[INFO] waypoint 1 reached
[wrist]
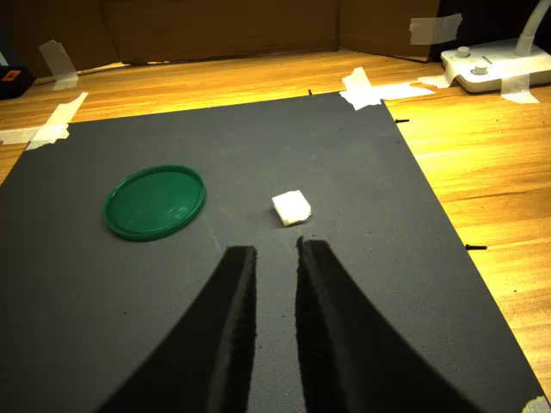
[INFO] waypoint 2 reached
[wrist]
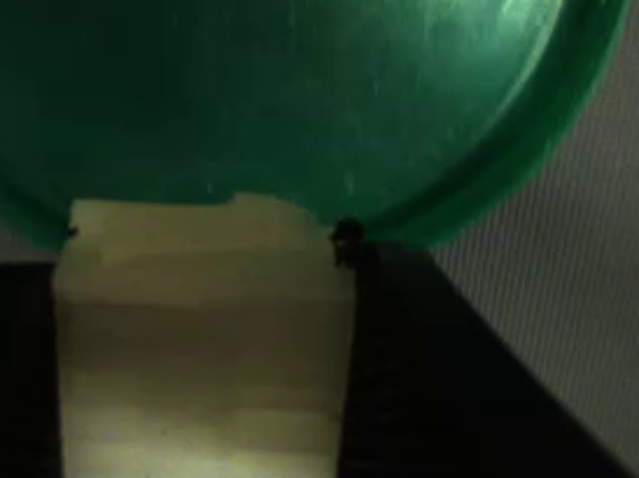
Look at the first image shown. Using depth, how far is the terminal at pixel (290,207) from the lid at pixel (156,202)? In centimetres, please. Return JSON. {"estimate_cm": 10.2}
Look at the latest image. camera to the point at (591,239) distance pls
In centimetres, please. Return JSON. {"estimate_cm": 17.6}
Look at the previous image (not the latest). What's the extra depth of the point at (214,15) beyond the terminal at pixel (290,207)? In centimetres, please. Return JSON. {"estimate_cm": 20.9}
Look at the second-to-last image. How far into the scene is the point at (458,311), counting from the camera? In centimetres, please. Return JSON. {"estimate_cm": 29.1}
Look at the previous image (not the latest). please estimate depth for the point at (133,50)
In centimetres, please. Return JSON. {"estimate_cm": 59.1}
